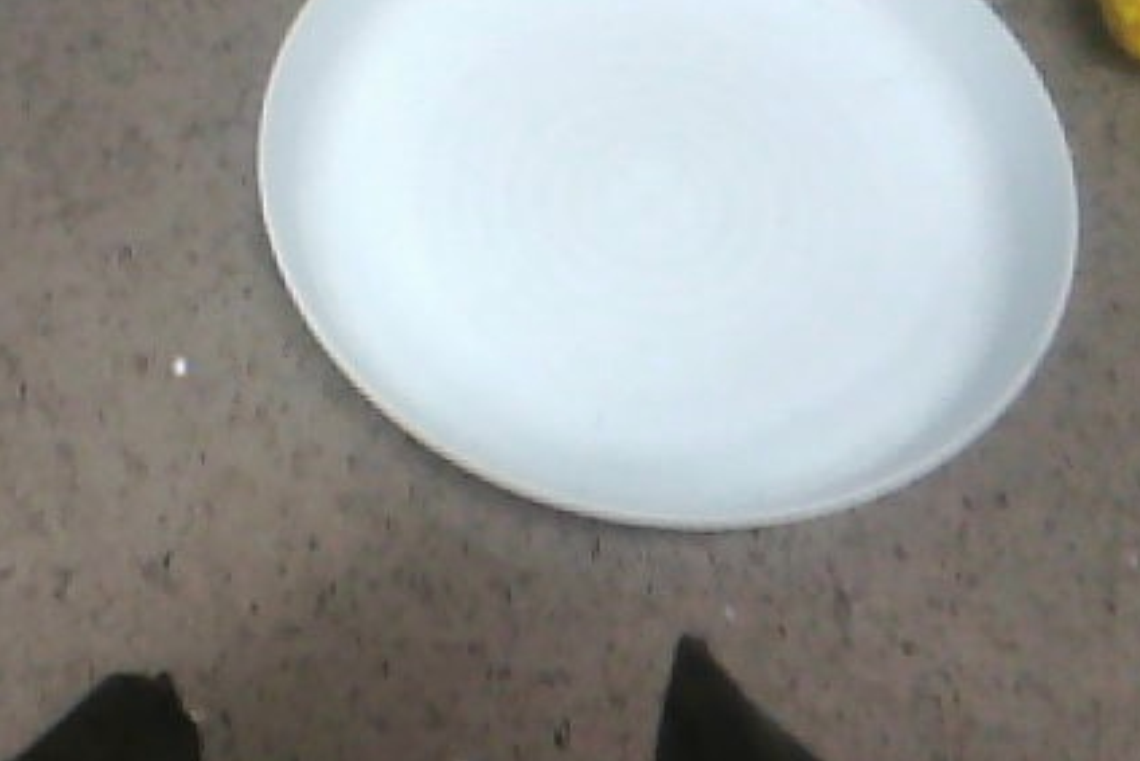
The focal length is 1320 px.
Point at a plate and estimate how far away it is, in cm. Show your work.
Position in the image: (668, 192)
Endpoints: (264, 205), (1074, 205)
Span in the image = 1074 - 264 = 810 px
True span ≈ 18.2 cm
Depth = focal length * true span / span in the image = 1320 * 18.2 / 810 = 29.7 cm
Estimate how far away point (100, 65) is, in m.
0.325
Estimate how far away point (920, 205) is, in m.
0.316
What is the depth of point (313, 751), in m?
0.262
